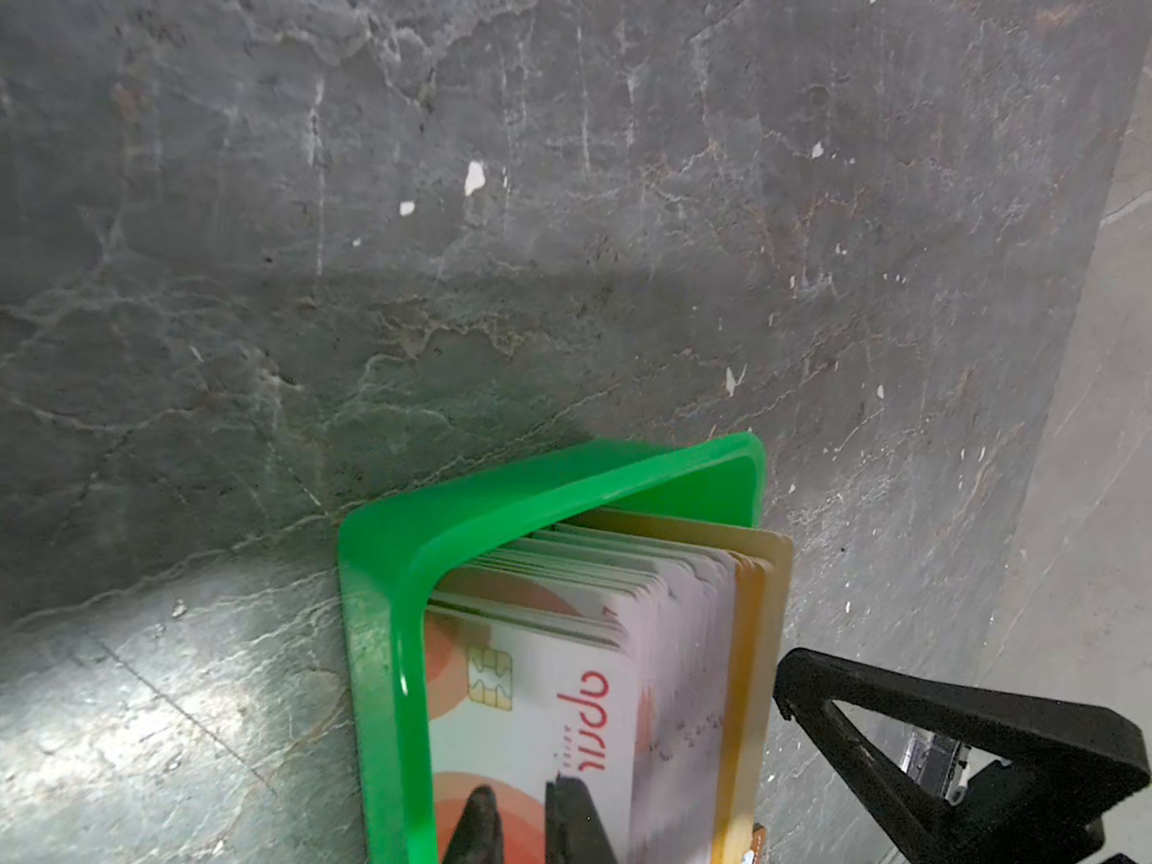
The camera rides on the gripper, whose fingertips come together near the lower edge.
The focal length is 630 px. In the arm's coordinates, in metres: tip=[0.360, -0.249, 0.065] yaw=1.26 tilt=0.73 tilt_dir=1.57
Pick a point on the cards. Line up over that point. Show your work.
Cards: pixel (536, 702)
Spot straight below the gripper: (425, 735)
Error right in the image ≈ 0.013 m
Error up in the image ≈ 0.008 m
Image right, in the arm's axes = (cos(yaw), sin(yaw)) = (cos(1.26), sin(1.26)) = (0.306, 0.952)
Image up, in the arm's axes = (-sin(yaw), cos(yaw)) = (-0.952, 0.306)
Move = error right × image right + error up × image up = 0.013 × (0.306, 0.952) + 0.008 × (-0.952, 0.306) = (-0.004, 0.015) m
Goal = tip + move = (0.360, -0.249) + (-0.004, 0.015) = (0.356, -0.234) m
Distance to move = √((-0.004)² + 0.015²) = 0.016 m
Lined up already (within 0.02 m)? 0.016 < 0.02, so yes
